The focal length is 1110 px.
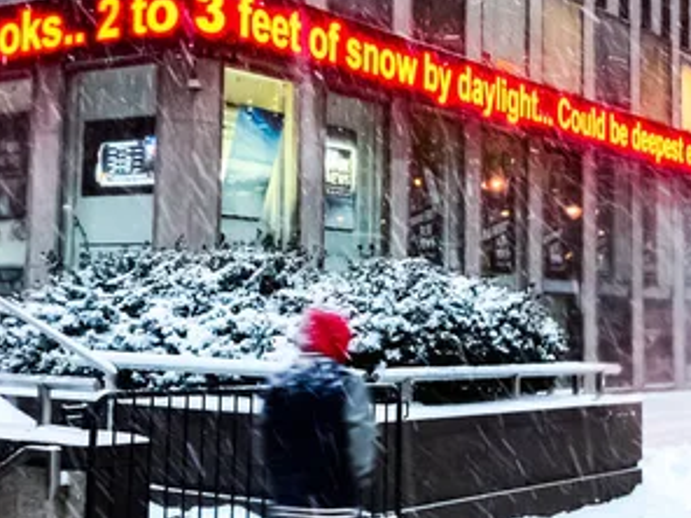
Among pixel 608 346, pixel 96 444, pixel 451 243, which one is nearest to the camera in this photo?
pixel 96 444

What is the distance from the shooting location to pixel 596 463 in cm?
1172

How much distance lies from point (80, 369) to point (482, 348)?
4007 millimetres

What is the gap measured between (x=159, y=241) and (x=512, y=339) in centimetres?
844

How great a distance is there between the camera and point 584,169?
94.4ft

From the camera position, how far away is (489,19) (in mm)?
25218

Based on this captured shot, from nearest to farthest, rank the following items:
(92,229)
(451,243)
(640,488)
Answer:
(640,488), (92,229), (451,243)

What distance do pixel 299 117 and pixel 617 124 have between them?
10.9 meters

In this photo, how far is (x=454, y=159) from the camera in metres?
24.1

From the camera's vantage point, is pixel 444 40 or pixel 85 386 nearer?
pixel 85 386

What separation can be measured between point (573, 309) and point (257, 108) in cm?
1178

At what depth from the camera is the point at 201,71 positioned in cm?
1862

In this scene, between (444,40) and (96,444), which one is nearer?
(96,444)

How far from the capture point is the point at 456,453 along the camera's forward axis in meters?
9.71

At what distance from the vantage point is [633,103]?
102 ft

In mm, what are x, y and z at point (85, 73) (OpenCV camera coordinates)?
(-4609, -3292, 20030)

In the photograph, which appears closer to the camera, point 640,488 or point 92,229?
point 640,488

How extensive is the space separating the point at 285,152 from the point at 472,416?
36.3 ft

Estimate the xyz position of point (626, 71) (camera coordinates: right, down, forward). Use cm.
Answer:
(784, -524, 3079)

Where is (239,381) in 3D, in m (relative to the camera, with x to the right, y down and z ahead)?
(-0.99, 1.15, 10.52)

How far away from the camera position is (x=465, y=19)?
24.4 m

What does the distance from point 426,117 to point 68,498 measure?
690 inches

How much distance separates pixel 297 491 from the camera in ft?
18.5
